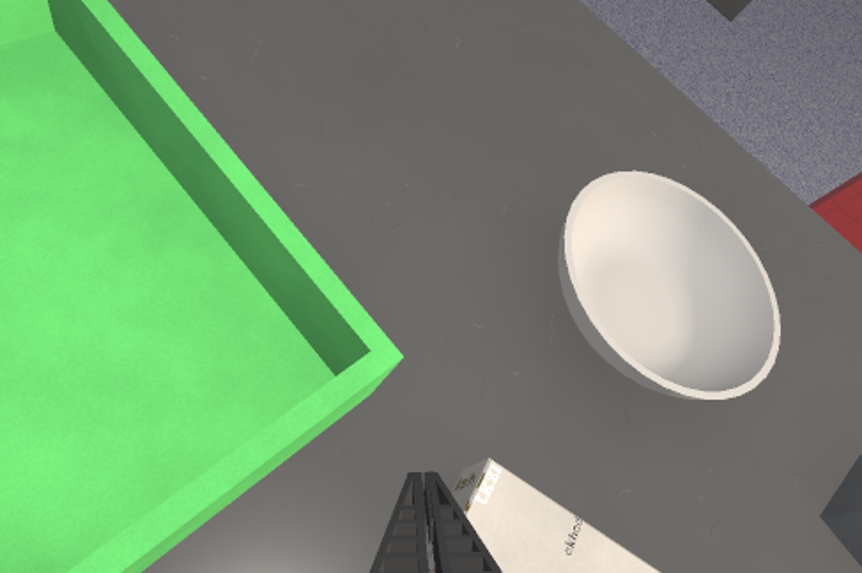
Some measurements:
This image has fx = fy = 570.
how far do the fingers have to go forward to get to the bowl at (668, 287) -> It's 90mm.
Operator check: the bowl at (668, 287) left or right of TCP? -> Right, no doubt.
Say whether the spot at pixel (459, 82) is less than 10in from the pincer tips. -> Yes
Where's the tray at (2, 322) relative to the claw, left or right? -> Left, judging by the image.
